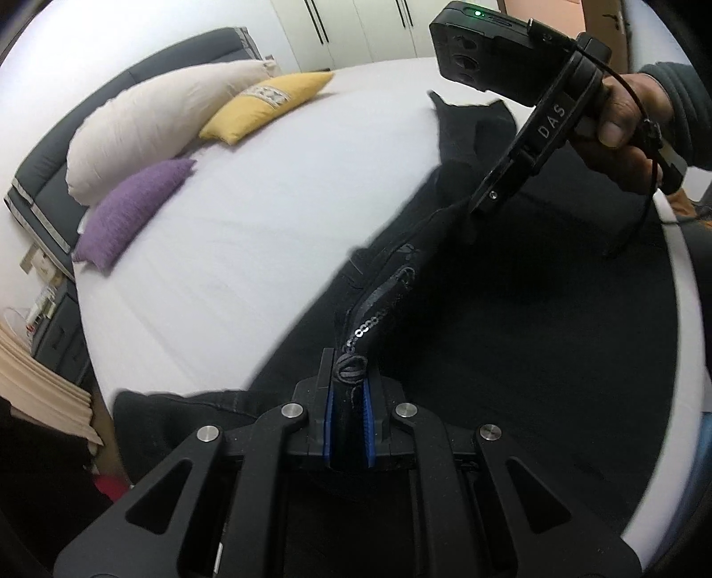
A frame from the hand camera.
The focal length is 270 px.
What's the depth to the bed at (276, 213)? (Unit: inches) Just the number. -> 17
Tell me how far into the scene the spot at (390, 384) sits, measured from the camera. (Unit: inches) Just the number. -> 4
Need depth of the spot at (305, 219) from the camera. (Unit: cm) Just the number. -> 39
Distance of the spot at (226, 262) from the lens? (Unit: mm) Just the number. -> 383
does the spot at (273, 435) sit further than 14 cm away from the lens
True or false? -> false
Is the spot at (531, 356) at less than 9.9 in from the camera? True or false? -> true
